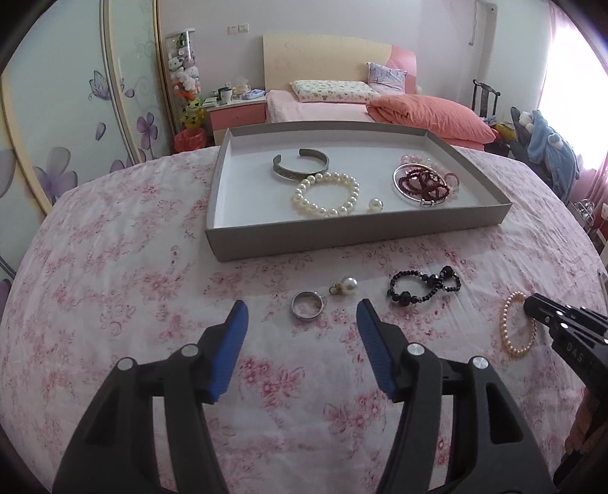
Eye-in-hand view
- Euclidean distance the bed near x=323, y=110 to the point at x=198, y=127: 1037 mm.
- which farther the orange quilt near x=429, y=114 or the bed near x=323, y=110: The bed.
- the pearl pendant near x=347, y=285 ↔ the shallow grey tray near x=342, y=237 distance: 40 mm.
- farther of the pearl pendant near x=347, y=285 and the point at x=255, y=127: The point at x=255, y=127.
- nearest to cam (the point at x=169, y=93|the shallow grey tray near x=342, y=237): The shallow grey tray near x=342, y=237.
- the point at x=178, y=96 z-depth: 1433 mm.
